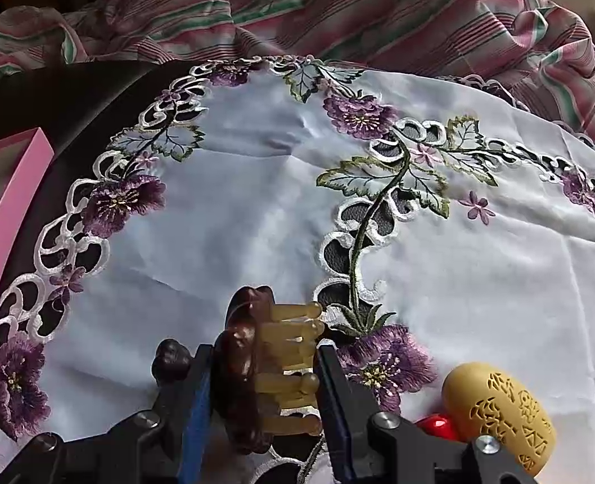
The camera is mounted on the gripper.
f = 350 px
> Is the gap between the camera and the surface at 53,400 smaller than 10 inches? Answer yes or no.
yes
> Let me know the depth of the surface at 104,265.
7 inches
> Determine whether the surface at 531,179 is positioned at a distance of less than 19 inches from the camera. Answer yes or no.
yes
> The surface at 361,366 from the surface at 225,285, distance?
3 inches
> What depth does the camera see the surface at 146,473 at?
2 inches
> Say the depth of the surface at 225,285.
7 inches
